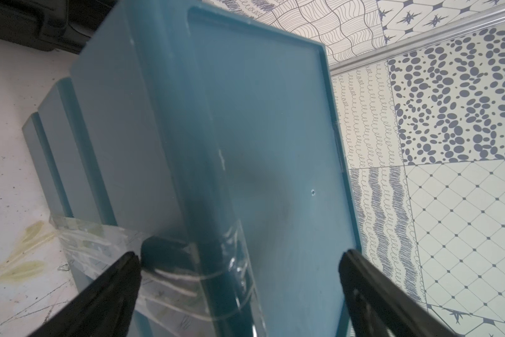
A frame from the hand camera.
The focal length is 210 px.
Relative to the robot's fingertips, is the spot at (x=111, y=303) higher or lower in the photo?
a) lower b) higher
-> a
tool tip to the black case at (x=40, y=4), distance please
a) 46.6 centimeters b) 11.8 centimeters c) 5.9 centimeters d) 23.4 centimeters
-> d
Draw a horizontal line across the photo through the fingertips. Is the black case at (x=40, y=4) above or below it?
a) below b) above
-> b
